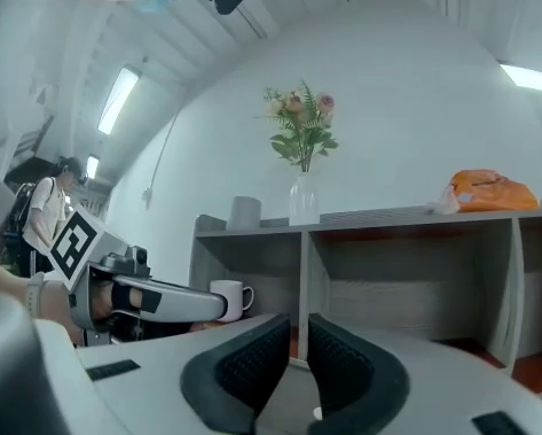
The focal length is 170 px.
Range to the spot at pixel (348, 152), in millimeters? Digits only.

408

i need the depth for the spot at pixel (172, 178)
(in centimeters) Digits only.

102.2

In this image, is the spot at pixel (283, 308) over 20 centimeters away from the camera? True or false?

true

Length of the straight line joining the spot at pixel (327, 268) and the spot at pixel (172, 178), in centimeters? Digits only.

106.1

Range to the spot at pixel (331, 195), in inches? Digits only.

15.9

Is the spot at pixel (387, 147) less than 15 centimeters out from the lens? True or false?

false

